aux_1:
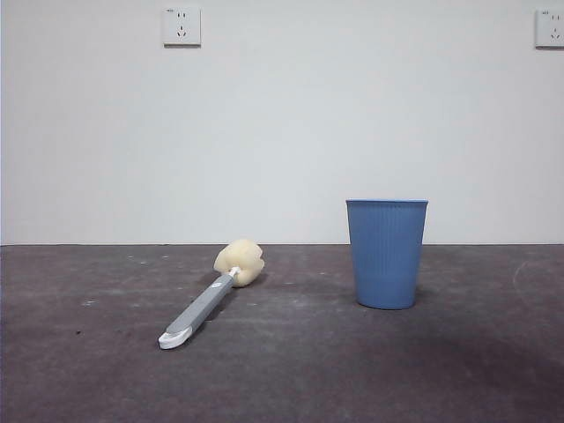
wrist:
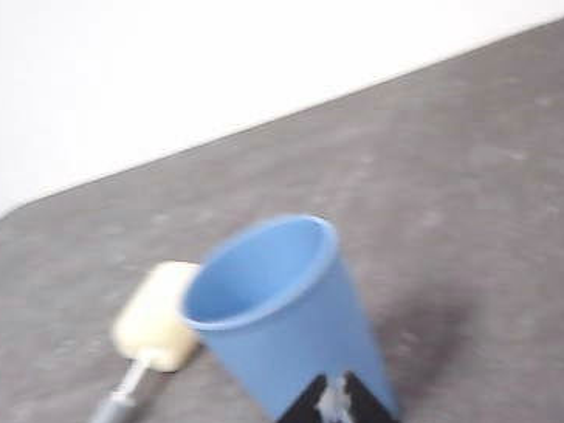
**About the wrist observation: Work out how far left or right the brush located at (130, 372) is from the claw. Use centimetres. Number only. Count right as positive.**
-14.0

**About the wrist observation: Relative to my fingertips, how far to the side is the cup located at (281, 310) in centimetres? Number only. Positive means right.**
-2.2

